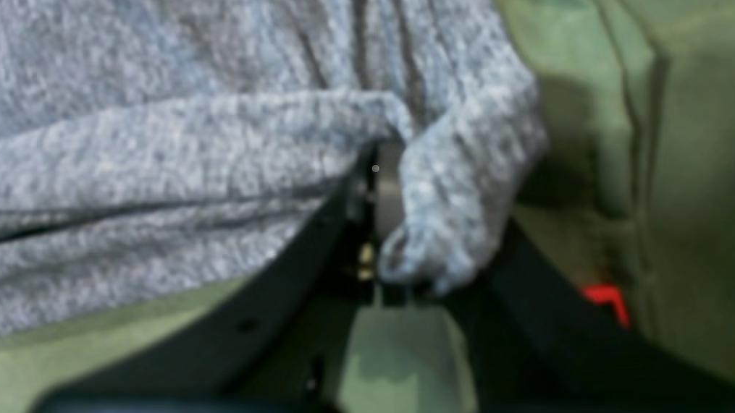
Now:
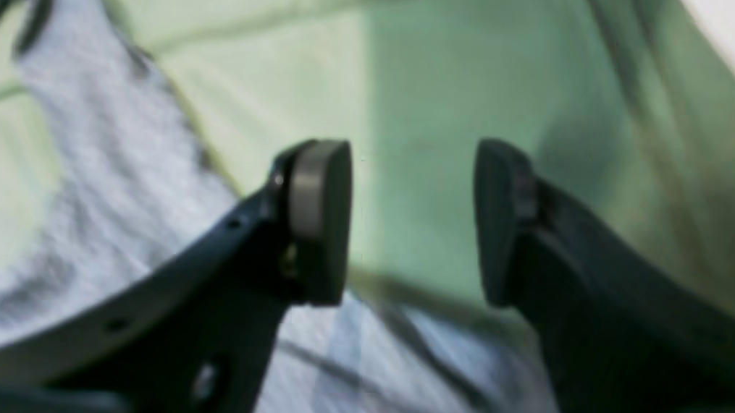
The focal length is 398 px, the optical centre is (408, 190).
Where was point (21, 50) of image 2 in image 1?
out of view
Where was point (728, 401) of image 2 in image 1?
on the gripper
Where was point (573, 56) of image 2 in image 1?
out of view
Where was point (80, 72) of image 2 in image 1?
out of view
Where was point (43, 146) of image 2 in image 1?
out of view
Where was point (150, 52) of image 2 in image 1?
out of view
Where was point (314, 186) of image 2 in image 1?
moved
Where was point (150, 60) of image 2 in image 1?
out of view
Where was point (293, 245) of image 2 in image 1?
on the gripper
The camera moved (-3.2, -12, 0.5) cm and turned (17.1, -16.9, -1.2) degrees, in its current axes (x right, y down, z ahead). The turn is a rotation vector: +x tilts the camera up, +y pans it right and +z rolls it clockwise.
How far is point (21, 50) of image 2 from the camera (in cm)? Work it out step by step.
Same point in image 1: out of view, so can't triangulate
Depth: about 33.2 cm
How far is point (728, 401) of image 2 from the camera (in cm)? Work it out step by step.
Same point in image 1: it moves with the camera, so can't triangulate
Depth: about 4.6 cm
